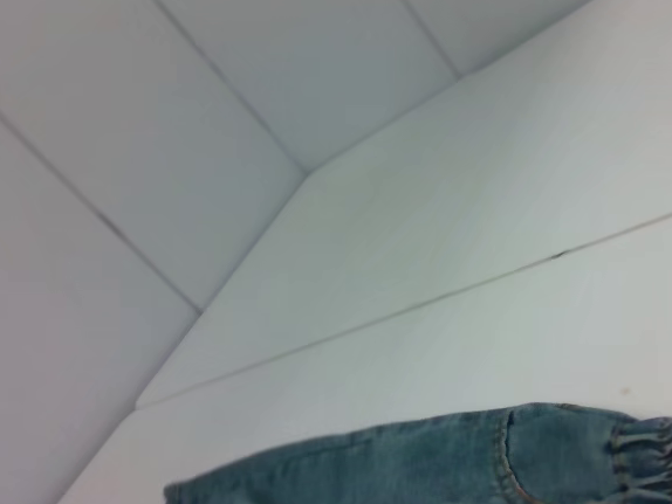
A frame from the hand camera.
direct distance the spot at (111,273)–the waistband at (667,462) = 883 millimetres
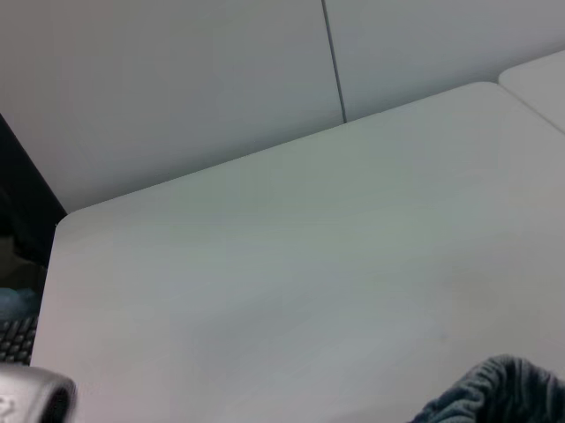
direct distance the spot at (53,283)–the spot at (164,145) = 221 millimetres
